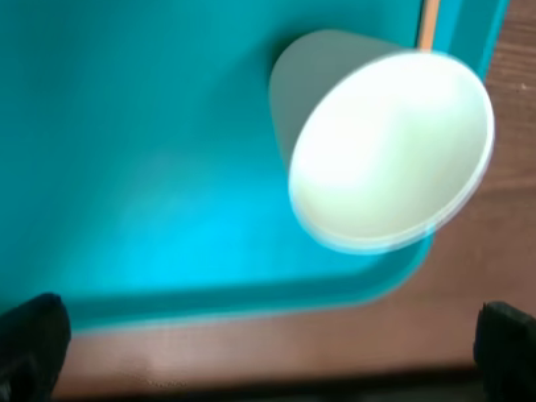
With the gripper as reference, the wooden handle sits to the right.
The teal serving tray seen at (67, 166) lies roughly 163 mm from the fingertips.
The approach-axis offset between the TCP and the wooden handle is 154 mm.
